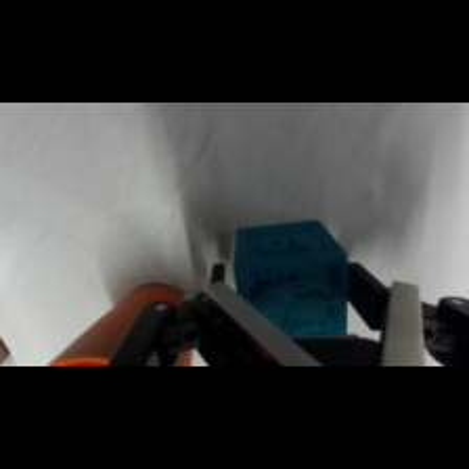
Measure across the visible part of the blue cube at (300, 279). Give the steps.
True size ~ 5.3 cm
Endpoints: (237, 279), (346, 279)
Apparent size = 346 - 237 = 109 px
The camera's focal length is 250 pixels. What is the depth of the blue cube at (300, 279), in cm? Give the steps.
Depth = focal length * true size / apparent size = 250 * 5.3 / 109 = 12.2 cm
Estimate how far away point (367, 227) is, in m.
0.161
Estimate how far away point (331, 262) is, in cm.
12.1
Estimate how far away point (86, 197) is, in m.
0.164
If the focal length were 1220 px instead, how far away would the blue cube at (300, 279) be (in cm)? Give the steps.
Depth = focal length * true size / apparent size = 1220 * 5.3 / 109 = 59.3 cm
